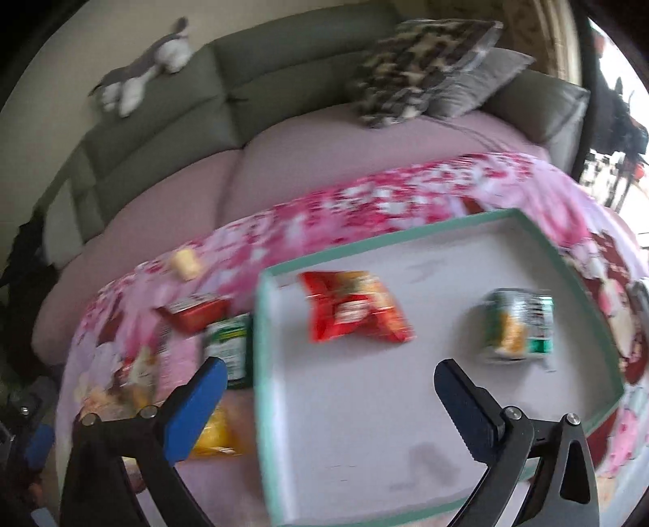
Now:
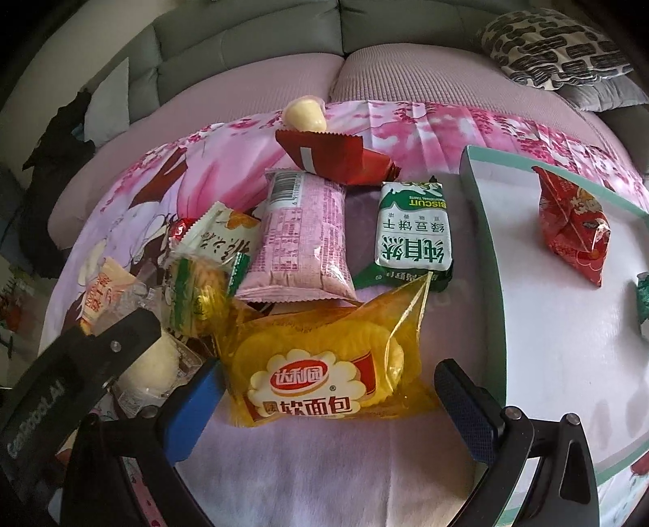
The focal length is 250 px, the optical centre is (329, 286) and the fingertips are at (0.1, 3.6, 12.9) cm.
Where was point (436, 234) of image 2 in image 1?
[234, 356]
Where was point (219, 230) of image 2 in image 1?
[145, 367]
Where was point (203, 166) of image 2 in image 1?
[133, 312]
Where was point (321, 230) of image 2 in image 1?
[178, 368]
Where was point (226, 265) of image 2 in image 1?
[150, 389]
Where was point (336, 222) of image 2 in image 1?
[190, 358]
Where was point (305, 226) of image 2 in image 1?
[171, 367]
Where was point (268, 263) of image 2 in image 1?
[159, 390]
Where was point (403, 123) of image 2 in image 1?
[248, 246]
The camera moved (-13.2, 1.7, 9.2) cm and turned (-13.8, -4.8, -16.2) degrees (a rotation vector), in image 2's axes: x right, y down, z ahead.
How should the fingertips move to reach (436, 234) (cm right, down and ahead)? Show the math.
Match in image 1: (234, 356)
Lens distortion: too large to triangulate
Depth ≈ 12.4 cm
Right of the camera ≈ 5.8 cm
Down from the camera ≈ -2.8 cm
Offset = (right, down, depth) - fingertips = (5.8, -2.8, 12.4) - (0.1, 3.6, 12.9) = (5.7, -6.4, -0.5) cm
If I closed now, would that point be between the fingertips? no
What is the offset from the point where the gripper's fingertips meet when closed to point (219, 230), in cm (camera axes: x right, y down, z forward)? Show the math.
Match in image 1: (145, 367)
Lens distortion: too large to triangulate
Depth ≈ 16.3 cm
Right of the camera ≈ -7.8 cm
Down from the camera ≈ -4.0 cm
Offset = (right, down, depth) - fingertips = (-7.8, -4.0, 16.3) - (0.1, 3.6, 12.9) = (-7.9, -7.6, 3.4) cm
If I closed now, would that point be between the fingertips? no
